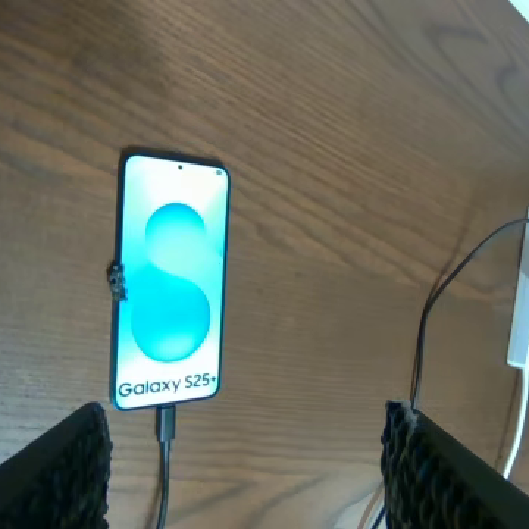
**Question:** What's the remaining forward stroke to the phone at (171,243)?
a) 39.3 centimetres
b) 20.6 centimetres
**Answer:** b

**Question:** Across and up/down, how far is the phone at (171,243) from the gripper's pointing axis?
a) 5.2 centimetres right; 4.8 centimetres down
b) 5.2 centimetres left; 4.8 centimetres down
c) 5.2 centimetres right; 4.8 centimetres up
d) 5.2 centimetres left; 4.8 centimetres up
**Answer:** b

